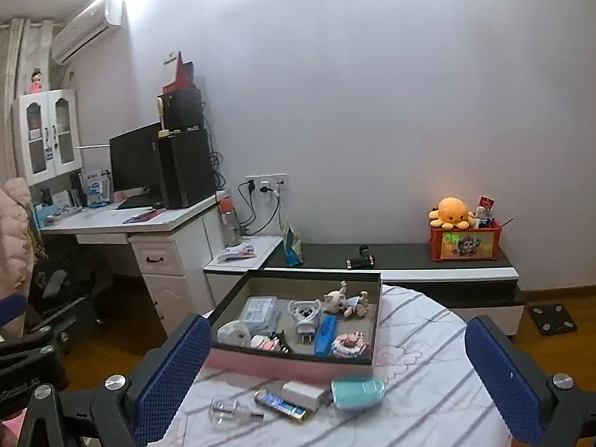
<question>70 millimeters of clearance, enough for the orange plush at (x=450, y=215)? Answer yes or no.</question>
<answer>no</answer>
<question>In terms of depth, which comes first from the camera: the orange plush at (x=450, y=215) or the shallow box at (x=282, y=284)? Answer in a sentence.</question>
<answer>It's the shallow box.</answer>
